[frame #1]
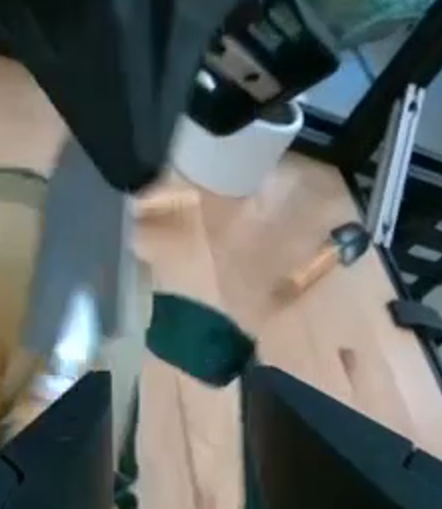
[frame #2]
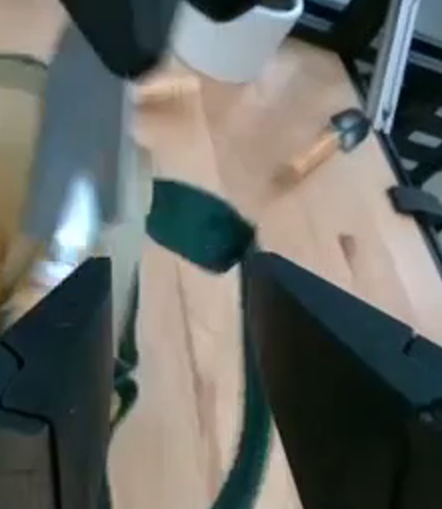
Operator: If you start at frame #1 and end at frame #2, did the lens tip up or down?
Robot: down
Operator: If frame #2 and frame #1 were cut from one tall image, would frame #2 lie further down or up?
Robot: down
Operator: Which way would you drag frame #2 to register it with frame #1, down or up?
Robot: down
